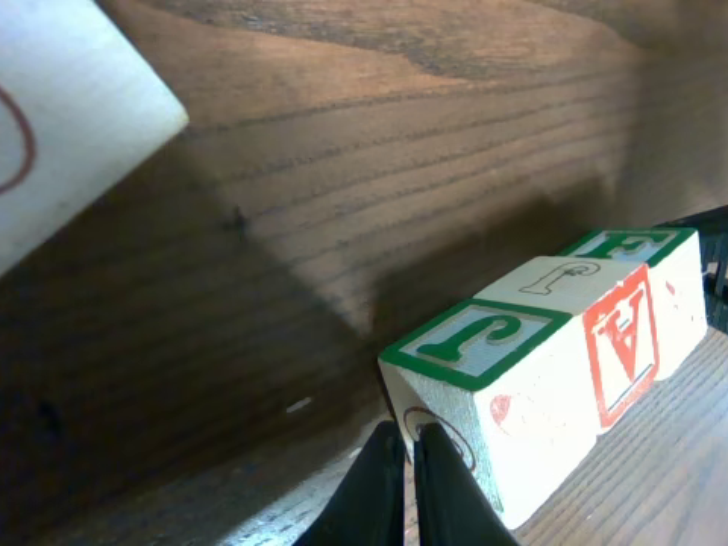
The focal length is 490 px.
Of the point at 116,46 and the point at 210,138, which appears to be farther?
the point at 210,138

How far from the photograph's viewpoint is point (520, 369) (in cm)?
8.3

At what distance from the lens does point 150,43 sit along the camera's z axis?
76mm

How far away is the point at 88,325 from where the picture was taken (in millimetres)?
75

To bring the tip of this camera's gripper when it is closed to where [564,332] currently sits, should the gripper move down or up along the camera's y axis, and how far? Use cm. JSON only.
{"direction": "up", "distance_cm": 2.3}

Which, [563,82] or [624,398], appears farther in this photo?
[563,82]

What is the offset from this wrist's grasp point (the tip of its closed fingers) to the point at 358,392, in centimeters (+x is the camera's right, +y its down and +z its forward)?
(-0.9, -1.0, 0.7)

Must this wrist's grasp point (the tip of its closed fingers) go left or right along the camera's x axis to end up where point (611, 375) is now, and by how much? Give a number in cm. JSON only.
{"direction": "right", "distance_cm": 4.4}

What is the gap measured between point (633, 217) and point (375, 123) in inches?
4.25

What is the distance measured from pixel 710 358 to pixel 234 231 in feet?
0.724

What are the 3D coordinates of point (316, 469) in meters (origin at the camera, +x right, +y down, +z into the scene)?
(-0.009, 0.038, 0.097)

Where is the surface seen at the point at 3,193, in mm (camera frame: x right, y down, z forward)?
(-30, -7, 44)

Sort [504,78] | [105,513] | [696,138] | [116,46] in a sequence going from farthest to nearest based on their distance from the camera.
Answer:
[696,138], [504,78], [105,513], [116,46]

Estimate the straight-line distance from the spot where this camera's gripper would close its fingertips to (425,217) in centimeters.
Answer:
4.8

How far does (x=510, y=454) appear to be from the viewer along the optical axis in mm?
84

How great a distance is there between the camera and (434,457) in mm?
77

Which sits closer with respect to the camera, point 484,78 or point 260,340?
point 260,340

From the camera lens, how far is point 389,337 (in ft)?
0.344

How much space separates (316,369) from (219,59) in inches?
2.22

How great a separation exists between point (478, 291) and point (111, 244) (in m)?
0.078

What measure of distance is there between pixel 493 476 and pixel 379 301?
0.132ft

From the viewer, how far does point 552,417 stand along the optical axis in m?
0.090

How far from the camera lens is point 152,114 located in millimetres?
50

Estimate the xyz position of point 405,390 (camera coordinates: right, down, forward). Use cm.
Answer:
(0.8, 2.3, 9.5)

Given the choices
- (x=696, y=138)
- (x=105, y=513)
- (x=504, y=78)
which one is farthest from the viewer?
(x=696, y=138)

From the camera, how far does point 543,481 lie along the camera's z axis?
9.0cm

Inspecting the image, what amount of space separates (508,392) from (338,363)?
1.33 inches
